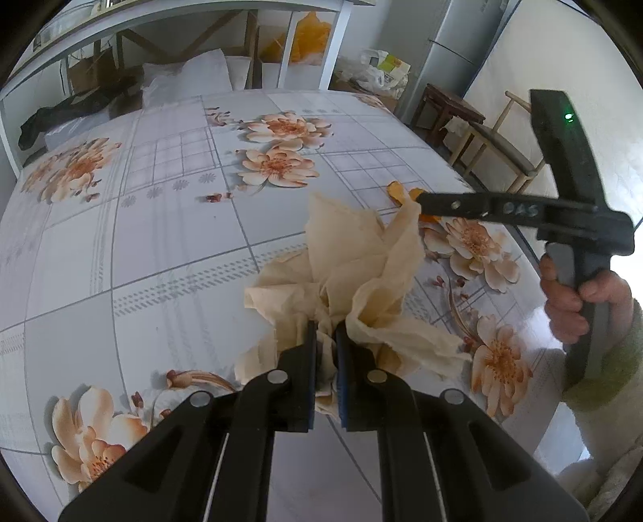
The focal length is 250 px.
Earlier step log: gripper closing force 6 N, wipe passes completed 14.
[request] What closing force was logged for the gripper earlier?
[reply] The logged closing force was 6 N.
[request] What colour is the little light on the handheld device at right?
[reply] It's green.
[request] What's the straight distance from the floral tablecloth located at 161,241 over to the stool located at 450,109? Measure in centimetres.
[reply] 147.6 centimeters
[request] How far is the floral tablecloth located at 161,241 from where the picture was taken? Measure in centimetres.
[reply] 14.4 centimeters
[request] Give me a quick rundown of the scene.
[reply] A black gripper is holding a crumpled beige piece of paper or cloth over a table with a floral covering. On the right, a person's hand grips a black handheld device with a small green light. Wooden seats, bags and other household items are in the background.
